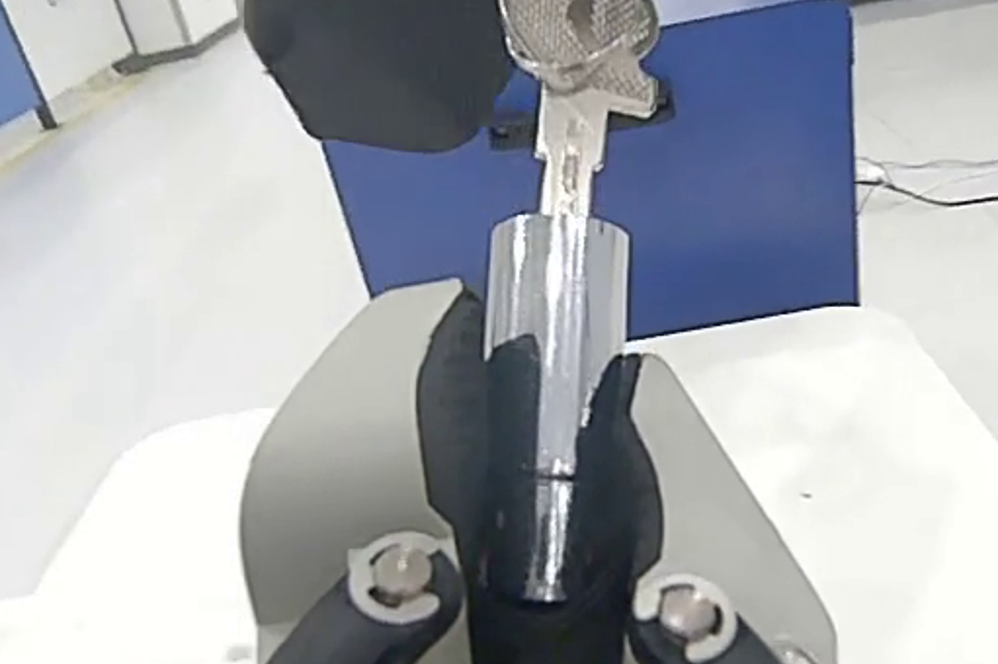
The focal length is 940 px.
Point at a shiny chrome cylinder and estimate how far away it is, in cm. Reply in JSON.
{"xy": [555, 329], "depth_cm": 11.6}
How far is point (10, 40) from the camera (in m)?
5.108
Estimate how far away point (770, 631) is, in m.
0.089
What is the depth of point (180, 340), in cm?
244.5
